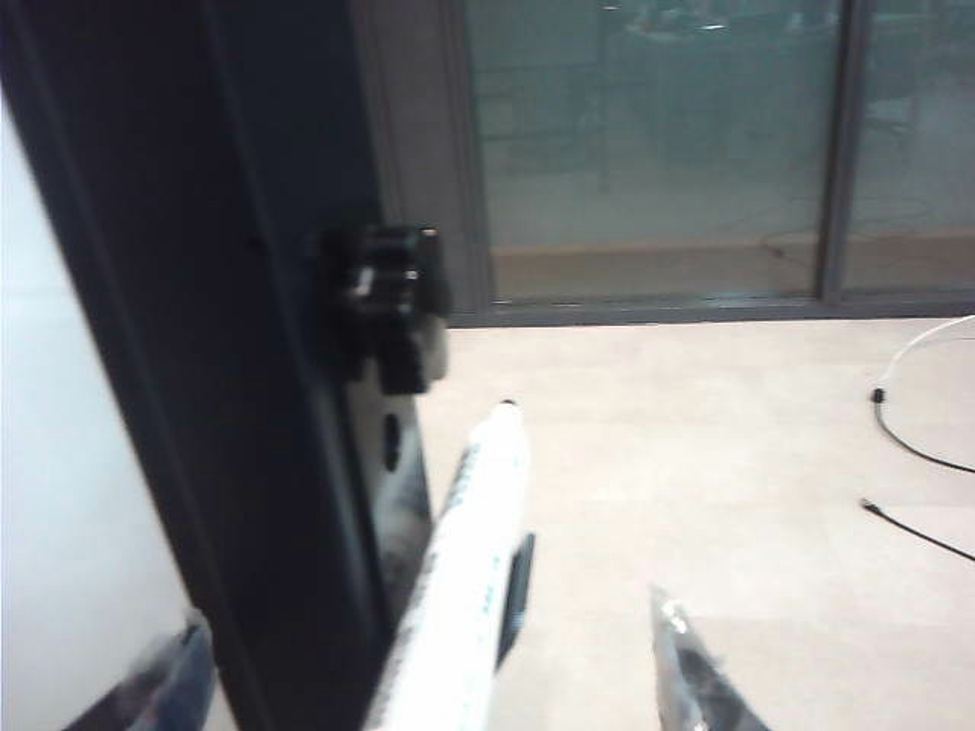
fingertip-to-slim white-barrelled pen @ (466, 580) lateral offset (cm) = 0.4 to the right
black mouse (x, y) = not found
pixel of the dark vertical frame post = (227, 379)
end effector lateral offset to the small black knob @ (386, 296) (cm) = 0.5 to the left
